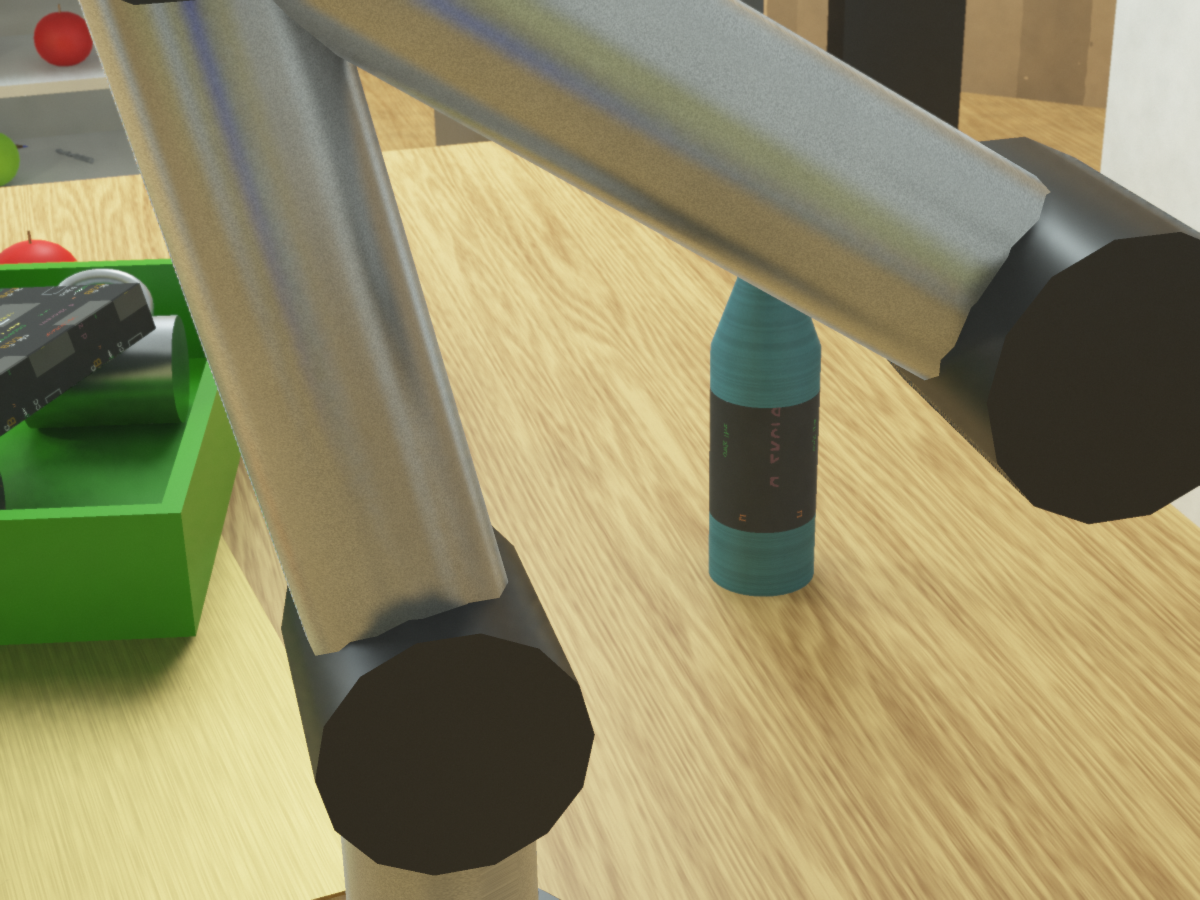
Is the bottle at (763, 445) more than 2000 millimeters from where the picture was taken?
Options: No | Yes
No
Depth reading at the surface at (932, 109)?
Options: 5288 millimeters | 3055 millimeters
3055 millimeters
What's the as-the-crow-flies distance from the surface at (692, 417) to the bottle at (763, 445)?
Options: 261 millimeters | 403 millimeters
261 millimeters
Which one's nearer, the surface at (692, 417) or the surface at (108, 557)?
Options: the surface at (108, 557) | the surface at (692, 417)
the surface at (108, 557)
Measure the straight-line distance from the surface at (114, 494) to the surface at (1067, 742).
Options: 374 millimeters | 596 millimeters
596 millimeters
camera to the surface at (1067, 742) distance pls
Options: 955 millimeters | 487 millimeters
955 millimeters
